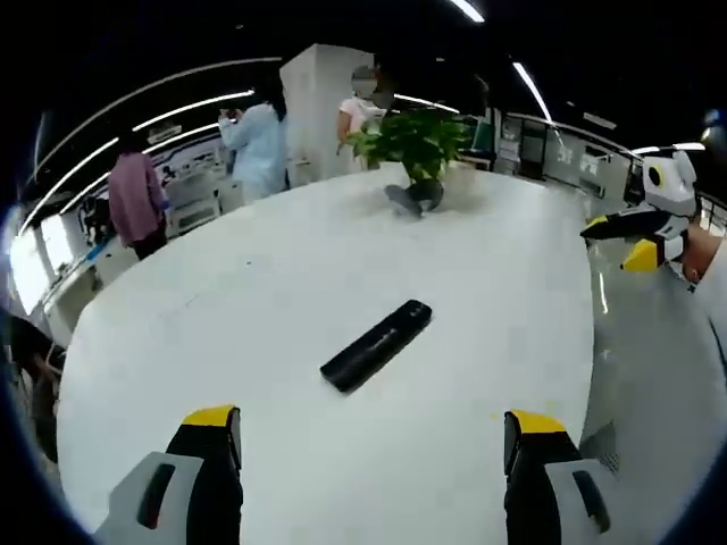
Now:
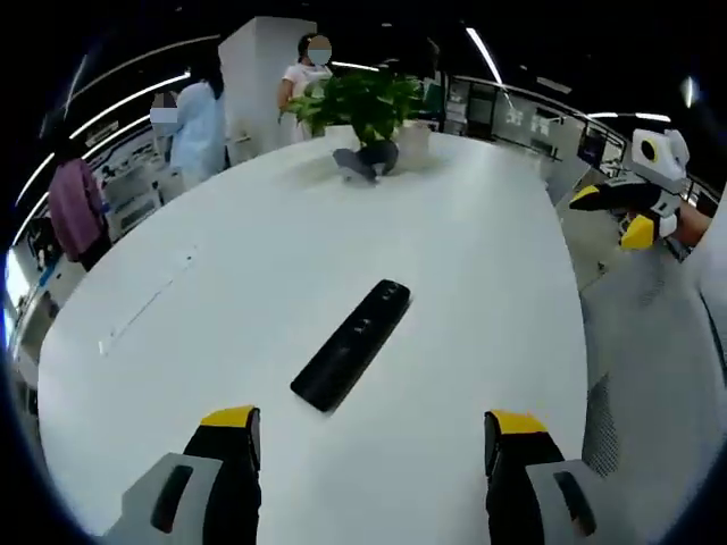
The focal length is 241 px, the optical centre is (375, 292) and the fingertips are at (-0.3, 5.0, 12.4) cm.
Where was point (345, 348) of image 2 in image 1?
[371, 347]
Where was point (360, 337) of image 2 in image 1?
[384, 341]
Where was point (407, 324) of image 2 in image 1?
[426, 336]
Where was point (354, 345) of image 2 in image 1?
[379, 346]
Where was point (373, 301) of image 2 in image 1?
[400, 315]
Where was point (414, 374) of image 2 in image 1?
[424, 377]
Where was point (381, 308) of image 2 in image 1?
[406, 321]
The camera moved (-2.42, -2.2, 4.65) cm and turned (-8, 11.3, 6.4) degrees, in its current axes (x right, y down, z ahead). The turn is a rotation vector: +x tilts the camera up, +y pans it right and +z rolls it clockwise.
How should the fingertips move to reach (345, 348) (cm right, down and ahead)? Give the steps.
Match in image 1: (371, 347)
Lens distortion: small
Without the rotation = (371, 347) rotated by (8, -11.3, -6.4) degrees = (328, 316)
Shift in y = 316 - 348 = -32 px
Pixels from centre = 316 - 292 = 24 px
Depth = (focal length * move down - pixels from centre * move ahead) / shift = (241 * (-2.2) - 24 * 4.65) / (-32) = (-530.2 - 111.6) / (-32) = -641.8 / (-32) = 20.1 cm
Right of the camera: about -2.6 cm
Down from the camera: about 4.8 cm
From the fingertips = (right, down, depth) - fingertips = (-2.6, 4.8, 20.1) - (-0.3, 5.0, 12.4) = (-2.3, -0.2, 7.7) cm
If I closed now, would that point be between the fingertips? no
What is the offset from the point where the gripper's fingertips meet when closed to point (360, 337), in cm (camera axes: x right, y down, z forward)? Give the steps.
Match in image 1: (384, 341)
Lens distortion: small
Without the rotation = (384, 341) rotated by (8, -11.3, -6.4) degrees = (340, 308)
Shift in y = 308 - 337 = -29 px
Pixels from centre = 308 - 292 = 16 px
Depth = (focal length * move down - pixels from centre * move ahead) / shift = (241 * (-2.2) - 16 * 4.65) / (-29) = (-530.2 - 74.4) / (-29) = -604.6 / (-29) = 20.8 cm
Right of the camera = (x - centre x) * depth / focal length = (360 - 375) * 20.8 / 241 = -1.3 cm
Down from the camera = (y - centre y) * depth / focal length = (337 - 292) * 20.8 / 241 = 3.9 cm
From the fingertips = (right, down, depth) - fingertips = (-1.3, 3.9, 20.8) - (-0.3, 5.0, 12.4) = (-1.0, -1.1, 8.4) cm
If I closed now, would that point be between the fingertips? no
